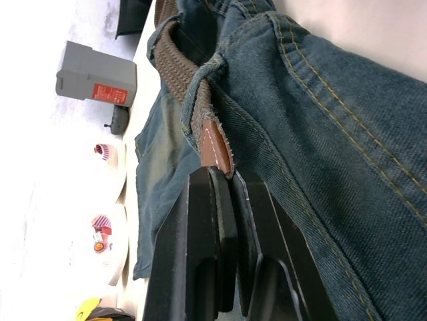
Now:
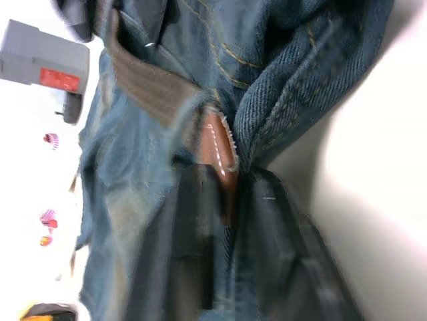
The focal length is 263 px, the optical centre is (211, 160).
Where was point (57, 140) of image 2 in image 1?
[106, 151]
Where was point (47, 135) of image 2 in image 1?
[98, 145]
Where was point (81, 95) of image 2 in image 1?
[128, 107]
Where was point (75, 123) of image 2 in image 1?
[122, 134]
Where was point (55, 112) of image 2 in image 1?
[104, 125]
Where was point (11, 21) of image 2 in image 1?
[68, 42]
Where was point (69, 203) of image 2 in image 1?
[120, 211]
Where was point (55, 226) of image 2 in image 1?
[109, 233]
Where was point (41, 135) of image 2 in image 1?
[92, 146]
